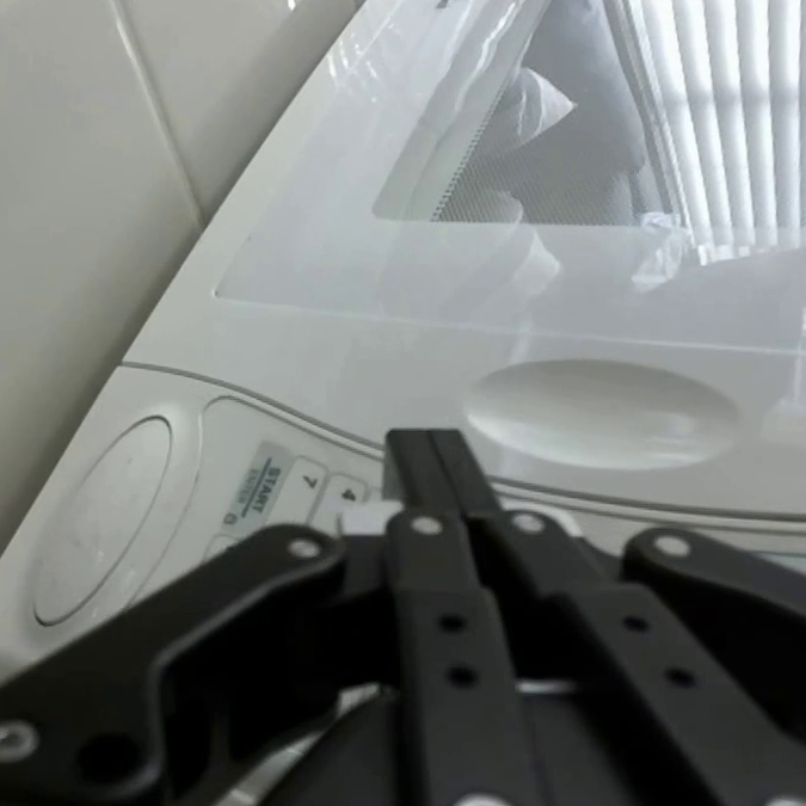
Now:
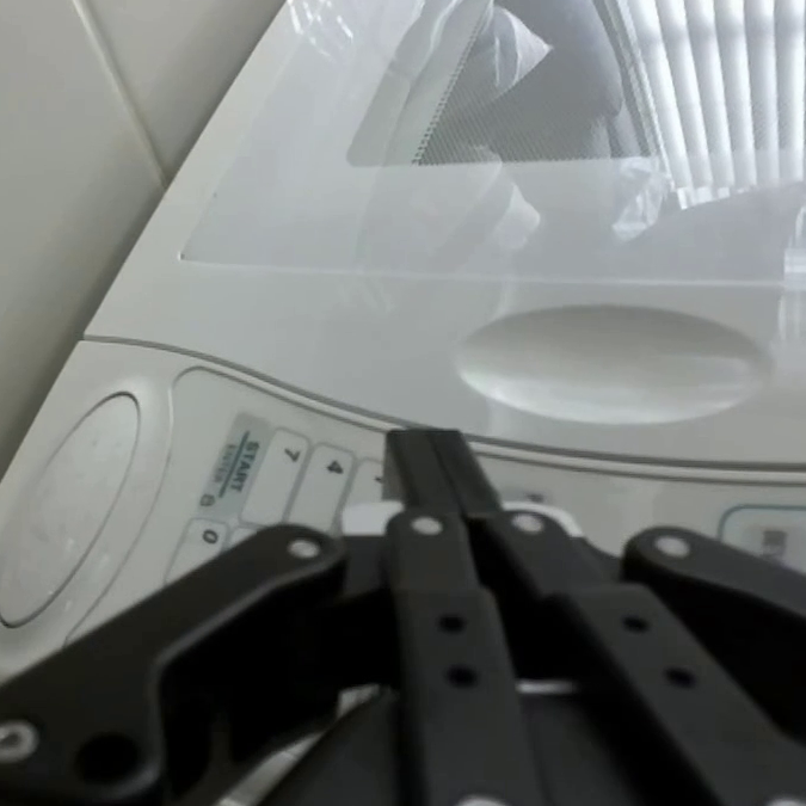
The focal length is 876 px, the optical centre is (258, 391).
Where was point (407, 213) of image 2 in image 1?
[427, 263]
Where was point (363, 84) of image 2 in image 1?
[392, 140]
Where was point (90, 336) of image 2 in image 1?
[127, 362]
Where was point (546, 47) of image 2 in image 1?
[570, 104]
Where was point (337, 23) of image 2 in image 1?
[371, 76]
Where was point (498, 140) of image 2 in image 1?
[520, 188]
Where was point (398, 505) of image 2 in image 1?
on the gripper
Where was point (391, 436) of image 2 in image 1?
on the gripper
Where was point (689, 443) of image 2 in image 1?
[673, 490]
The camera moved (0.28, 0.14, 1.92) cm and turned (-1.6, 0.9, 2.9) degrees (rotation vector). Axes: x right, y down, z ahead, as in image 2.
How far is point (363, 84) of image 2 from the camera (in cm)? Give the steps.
Match in image 1: (392, 140)
Lens distortion: small
Without the rotation = (392, 140) rotated by (1.6, -0.9, -2.9) degrees = (365, 108)
Disparity in y = 108 - 84 = 24 px
Pixels from centre = 108 - 391 = -283 px
Depth = (focal length · move down - pixels from centre · move ahead) / disparity = (876 · 0.14 - (-283) · 1.92) / 24 = (122.64 - (-543.36)) / 24 = 666 / 24 = 27.8 cm
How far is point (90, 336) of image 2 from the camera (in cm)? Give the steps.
Match in image 1: (127, 362)
Lens distortion: small
Without the rotation = (127, 362) rotated by (1.6, -0.9, -2.9) degrees = (111, 344)
Disparity in x = 111 - 90 = 21 px
Pixels from centre = 111 - 258 = -147 px
Depth = (focal length · move right - pixels from centre · move ahead) / disparity = (876 · 0.28 - (-147) · 1.92) / 21 = (245.28 - (-282.24)) / 21 = 527.52 / 21 = 25.1 cm
